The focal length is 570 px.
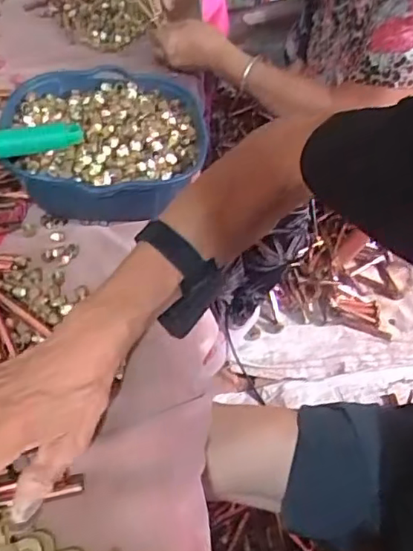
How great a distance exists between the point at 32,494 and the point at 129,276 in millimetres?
172

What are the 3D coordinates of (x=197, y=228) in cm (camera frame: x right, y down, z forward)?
(-0.7, -3.7, 44.7)

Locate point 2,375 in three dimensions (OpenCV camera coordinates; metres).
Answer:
(-0.151, 0.074, 0.429)

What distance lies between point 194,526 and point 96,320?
0.569ft

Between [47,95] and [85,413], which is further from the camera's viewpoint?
[47,95]

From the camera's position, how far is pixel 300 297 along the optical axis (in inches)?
44.23

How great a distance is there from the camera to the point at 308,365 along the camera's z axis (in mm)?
1052

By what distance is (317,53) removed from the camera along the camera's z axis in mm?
947

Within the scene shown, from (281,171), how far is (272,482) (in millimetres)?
318

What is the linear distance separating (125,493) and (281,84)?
1.809ft

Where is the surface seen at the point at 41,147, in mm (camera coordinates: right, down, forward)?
(-169, -131, 583)

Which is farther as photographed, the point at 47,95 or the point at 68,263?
the point at 47,95

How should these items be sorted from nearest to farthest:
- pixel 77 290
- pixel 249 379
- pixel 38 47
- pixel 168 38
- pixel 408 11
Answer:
pixel 77 290
pixel 408 11
pixel 168 38
pixel 38 47
pixel 249 379

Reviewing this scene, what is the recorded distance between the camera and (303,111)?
0.742 meters

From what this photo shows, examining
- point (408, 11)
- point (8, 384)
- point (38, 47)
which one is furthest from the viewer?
point (38, 47)

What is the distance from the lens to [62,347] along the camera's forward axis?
43.9 centimetres

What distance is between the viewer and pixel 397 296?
3.934ft

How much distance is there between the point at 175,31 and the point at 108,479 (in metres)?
0.609

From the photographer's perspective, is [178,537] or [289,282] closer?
[178,537]

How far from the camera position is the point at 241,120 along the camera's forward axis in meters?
1.175

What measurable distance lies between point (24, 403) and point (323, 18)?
0.782m

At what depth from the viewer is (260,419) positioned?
57.9 cm

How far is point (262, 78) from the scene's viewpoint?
2.511ft
